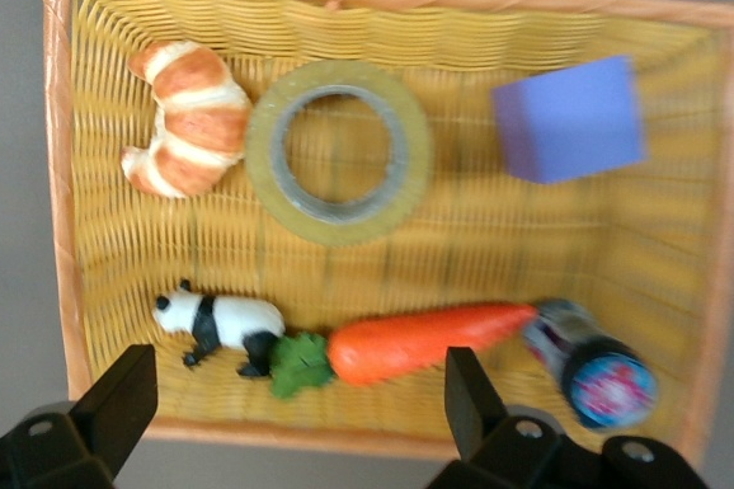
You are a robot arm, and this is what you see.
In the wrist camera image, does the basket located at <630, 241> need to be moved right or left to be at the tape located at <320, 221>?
Left
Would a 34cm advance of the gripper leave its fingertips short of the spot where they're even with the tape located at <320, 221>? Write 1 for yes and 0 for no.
0
